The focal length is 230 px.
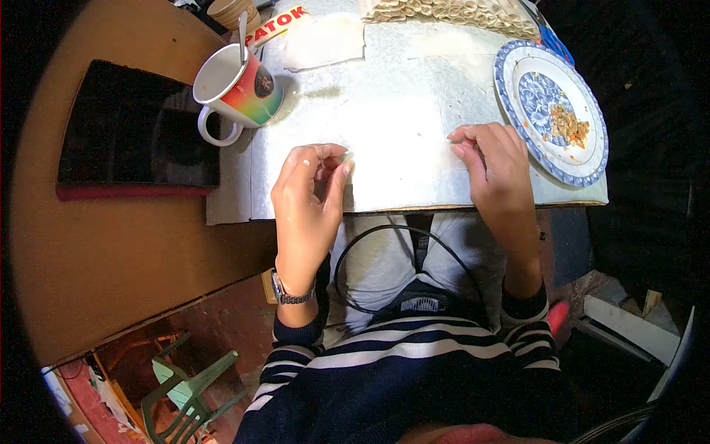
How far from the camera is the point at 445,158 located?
23.1cm

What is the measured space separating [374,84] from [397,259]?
0.938ft

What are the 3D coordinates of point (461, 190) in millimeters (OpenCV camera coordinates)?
(117, -36, 229)

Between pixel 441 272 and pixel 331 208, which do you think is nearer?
pixel 331 208

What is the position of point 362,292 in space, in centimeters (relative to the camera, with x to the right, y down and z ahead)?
(1.4, 12.3, 39.2)

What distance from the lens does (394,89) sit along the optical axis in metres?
0.236

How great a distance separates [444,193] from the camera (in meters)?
0.232

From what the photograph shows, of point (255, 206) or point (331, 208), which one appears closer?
point (331, 208)

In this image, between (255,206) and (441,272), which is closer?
(255,206)

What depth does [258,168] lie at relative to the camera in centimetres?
26.6

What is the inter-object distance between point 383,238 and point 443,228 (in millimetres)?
133

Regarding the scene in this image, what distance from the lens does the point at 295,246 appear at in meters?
0.196

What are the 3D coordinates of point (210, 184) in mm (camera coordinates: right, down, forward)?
(-209, -57, 276)

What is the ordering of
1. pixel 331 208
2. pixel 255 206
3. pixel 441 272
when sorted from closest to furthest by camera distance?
1. pixel 331 208
2. pixel 255 206
3. pixel 441 272

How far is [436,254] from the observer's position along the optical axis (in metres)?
0.426

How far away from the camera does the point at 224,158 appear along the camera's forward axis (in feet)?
0.896

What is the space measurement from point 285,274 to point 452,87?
0.288m

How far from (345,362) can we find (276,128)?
30.0 centimetres

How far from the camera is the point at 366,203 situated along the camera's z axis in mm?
243

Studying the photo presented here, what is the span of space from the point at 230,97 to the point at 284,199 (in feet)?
0.420

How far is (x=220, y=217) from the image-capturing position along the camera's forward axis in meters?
0.275

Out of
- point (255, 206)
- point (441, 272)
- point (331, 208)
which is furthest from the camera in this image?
point (441, 272)

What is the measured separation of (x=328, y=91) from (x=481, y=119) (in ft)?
0.626
